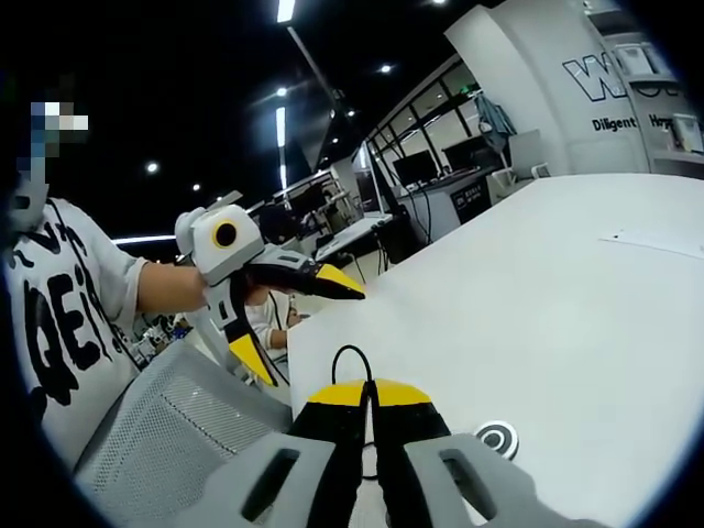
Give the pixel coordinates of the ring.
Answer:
[352,364]

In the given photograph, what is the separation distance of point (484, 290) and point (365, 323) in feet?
0.712

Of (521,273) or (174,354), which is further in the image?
(521,273)

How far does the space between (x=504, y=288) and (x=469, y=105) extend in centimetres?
362.1

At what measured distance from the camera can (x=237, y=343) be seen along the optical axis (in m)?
0.161

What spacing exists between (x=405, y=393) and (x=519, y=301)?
0.270 m

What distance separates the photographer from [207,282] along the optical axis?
7.82 inches

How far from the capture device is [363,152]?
673mm

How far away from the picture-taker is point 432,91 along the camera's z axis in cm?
292.2

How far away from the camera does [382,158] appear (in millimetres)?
4924

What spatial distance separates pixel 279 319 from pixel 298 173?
188.68 inches

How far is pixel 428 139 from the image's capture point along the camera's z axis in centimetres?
374.1

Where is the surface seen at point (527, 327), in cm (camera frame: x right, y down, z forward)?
(19.5, 6.7, 22.2)

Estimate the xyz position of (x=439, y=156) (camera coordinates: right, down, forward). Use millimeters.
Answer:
(1390, -2089, 3750)

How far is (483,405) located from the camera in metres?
0.170

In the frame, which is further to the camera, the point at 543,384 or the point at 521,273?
the point at 521,273

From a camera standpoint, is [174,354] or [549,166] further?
[549,166]

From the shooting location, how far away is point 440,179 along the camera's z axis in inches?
93.50
